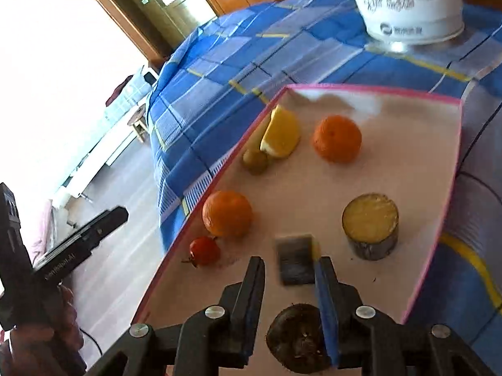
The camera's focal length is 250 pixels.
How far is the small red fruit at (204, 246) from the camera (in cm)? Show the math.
Actual span: about 2.7 cm
Edge pixels: (204, 235), (204, 267)
Span in pixels = 267 - 235 = 32 px
Distance from the camera = focal length * actual span / span in pixels = 250 * 2.7 / 32 = 21.1 cm
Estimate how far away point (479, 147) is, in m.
0.150
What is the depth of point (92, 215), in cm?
173.3
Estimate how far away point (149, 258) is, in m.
1.114
